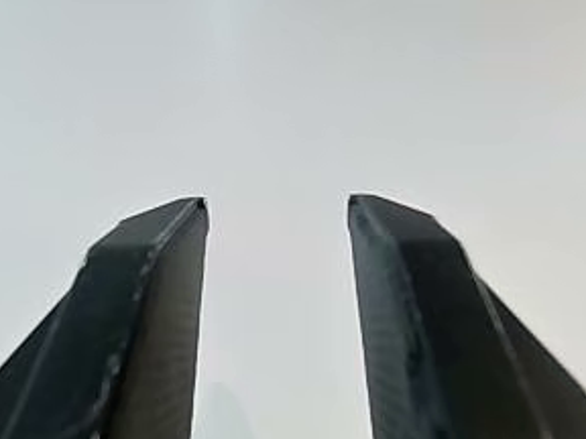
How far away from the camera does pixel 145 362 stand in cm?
6.5

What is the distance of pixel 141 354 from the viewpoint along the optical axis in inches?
2.53

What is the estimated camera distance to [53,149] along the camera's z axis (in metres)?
0.211

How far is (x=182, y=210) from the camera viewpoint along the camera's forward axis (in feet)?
0.297

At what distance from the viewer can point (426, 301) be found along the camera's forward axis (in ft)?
0.222

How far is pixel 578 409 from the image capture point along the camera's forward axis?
0.063m

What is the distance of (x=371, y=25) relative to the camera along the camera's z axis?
32.3 centimetres

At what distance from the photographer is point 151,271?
0.072 metres
